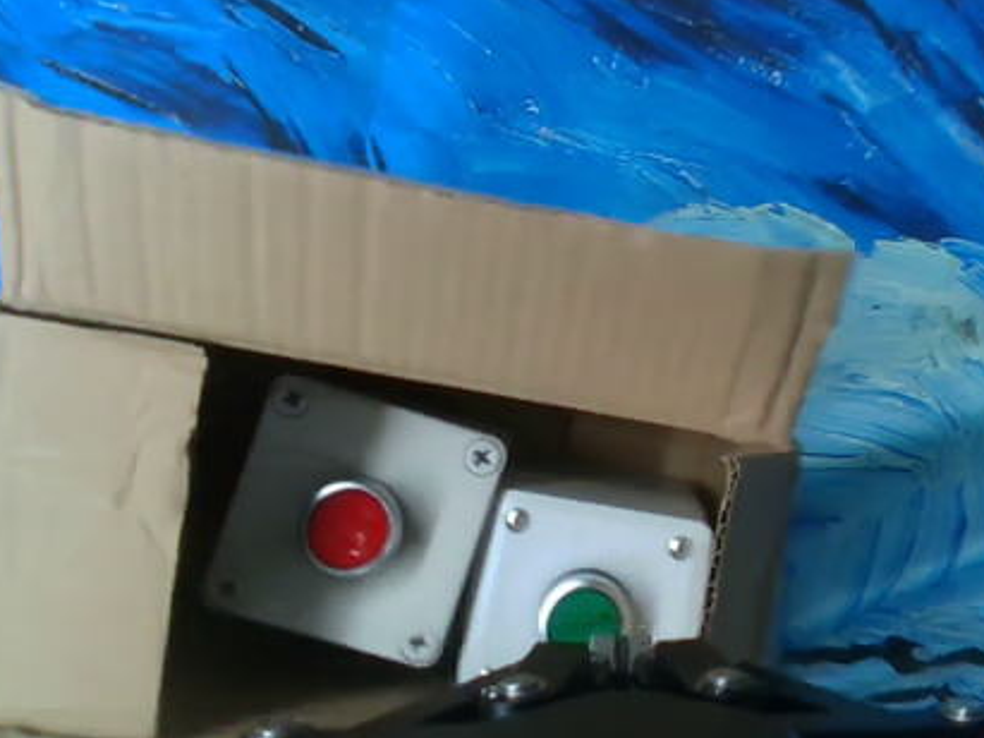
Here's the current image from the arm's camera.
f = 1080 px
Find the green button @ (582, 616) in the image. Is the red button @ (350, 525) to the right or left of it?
left
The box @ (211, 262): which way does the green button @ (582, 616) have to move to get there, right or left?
left
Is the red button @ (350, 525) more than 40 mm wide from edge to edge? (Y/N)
N
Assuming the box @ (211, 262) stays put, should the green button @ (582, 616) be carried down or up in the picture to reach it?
up
